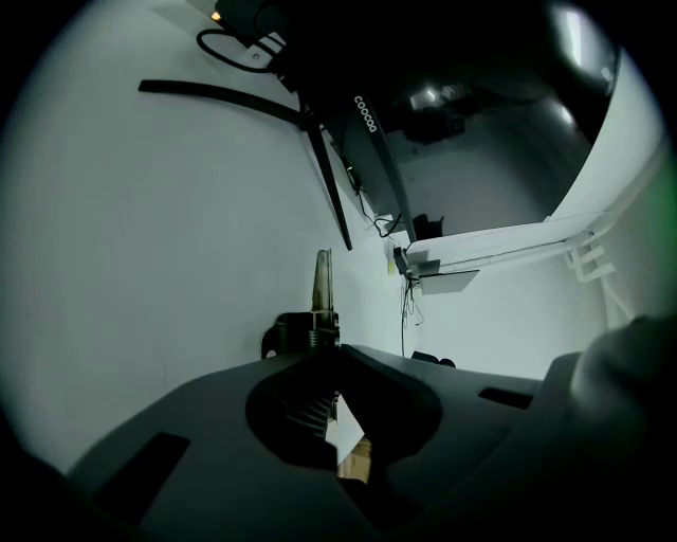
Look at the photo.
Based on this photo, what's the distance between point (345, 296) and point (475, 302)?
A: 175.8cm
B: 365.2cm
Answer:
A: 175.8cm
what is distance of point (380, 125) to the camera
A: 13.7cm
B: 9.4cm
C: 20.1cm
Answer:
A: 13.7cm
What is the depth value of point (475, 302)?
A: 281.6cm
B: 1316.7cm
C: 130.2cm
D: 608.9cm
Answer:
C: 130.2cm
does the camera sit more than 20cm from point (243, 278)
A: Yes
B: No
Answer:
B: No
Is point (395, 162) nearer to the camera than point (197, 315), or the other way round?
A: point (395, 162)
B: point (197, 315)
Answer:
B: point (197, 315)
camera to point (345, 296) distance pls
A: 25.3cm
B: 49.9cm
Answer:
A: 25.3cm
Distance of point (233, 237) from the lens?
A: 5.1cm
B: 1.2cm
C: 10.5cm
D: 2.4cm
Answer:
C: 10.5cm
